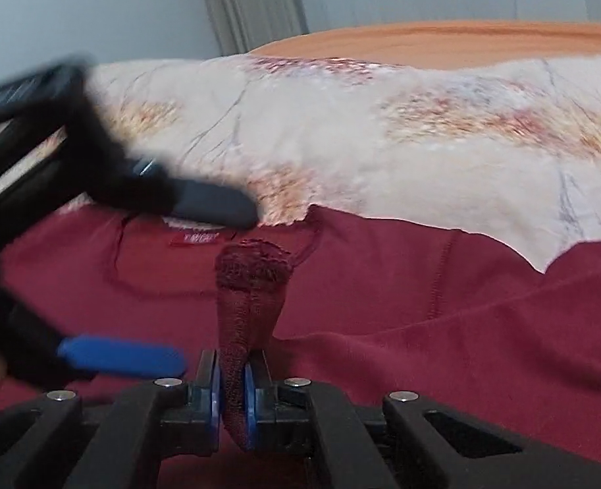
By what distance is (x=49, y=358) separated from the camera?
0.19 meters

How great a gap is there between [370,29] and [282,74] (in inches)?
34.57

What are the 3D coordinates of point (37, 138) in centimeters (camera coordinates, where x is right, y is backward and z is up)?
(-7.1, -11.8, 2.9)

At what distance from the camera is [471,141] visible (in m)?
0.37

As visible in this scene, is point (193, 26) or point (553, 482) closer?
point (553, 482)

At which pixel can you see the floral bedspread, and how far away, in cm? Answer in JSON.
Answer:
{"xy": [457, 132], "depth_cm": 38.8}

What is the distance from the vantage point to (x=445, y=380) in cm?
19.8

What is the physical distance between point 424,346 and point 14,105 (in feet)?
0.63

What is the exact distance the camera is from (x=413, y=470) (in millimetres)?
74

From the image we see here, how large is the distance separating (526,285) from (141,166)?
0.20 m

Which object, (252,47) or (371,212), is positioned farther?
(252,47)

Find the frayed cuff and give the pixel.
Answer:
[253,267]

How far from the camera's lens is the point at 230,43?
2.61m

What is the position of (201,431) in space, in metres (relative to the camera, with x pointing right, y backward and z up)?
(-0.020, -0.096, -0.039)

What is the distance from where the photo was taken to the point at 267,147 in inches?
17.64

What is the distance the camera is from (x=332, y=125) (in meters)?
0.45

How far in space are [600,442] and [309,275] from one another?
18.9 centimetres

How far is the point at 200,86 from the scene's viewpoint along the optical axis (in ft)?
1.96

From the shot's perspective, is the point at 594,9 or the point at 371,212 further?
the point at 594,9
